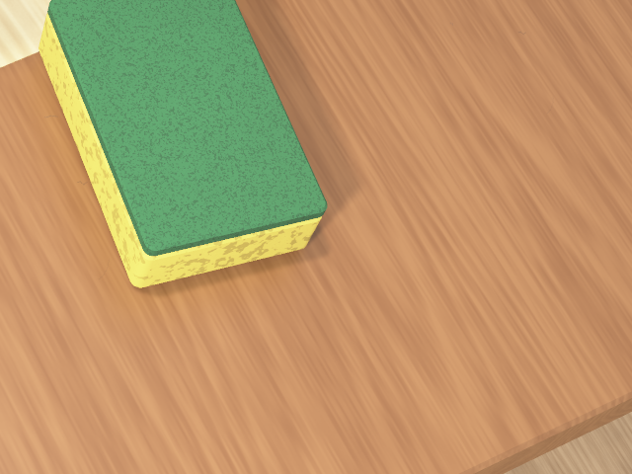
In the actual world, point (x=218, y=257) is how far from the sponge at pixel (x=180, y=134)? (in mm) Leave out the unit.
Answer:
47
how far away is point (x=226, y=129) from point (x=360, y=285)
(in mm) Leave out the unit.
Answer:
79
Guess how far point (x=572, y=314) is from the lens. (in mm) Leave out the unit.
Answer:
694
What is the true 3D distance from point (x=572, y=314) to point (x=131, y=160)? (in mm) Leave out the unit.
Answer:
185
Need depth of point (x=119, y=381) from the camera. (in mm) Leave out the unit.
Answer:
627
